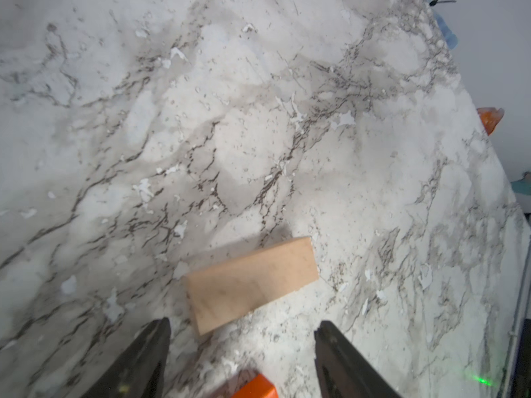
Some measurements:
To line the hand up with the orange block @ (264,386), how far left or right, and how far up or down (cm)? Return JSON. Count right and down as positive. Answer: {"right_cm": 1.3, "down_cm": 4.4}
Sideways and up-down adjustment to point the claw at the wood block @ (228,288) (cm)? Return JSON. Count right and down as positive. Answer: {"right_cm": -0.5, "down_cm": -0.3}
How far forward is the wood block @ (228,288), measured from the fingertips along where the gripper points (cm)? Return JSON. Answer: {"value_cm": 1.7}
